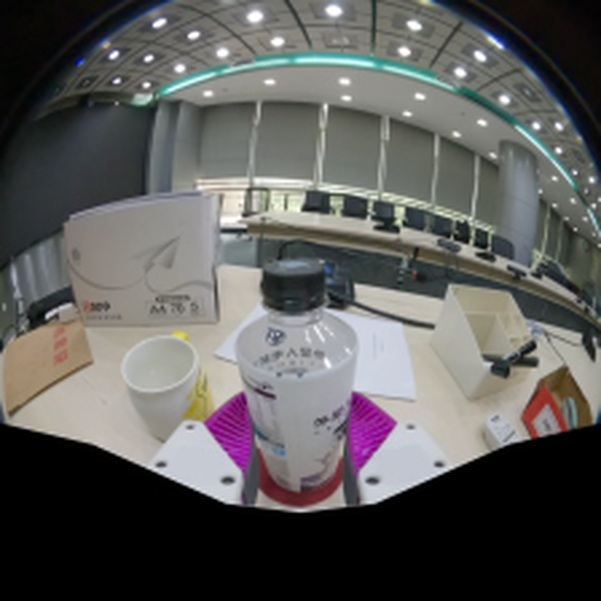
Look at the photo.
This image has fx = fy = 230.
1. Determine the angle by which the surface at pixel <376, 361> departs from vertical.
90°
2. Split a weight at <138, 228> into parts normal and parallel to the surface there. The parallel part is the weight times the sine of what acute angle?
88°
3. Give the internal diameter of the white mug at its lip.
0.074 metres
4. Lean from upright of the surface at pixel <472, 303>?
5°
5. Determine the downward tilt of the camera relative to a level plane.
26°
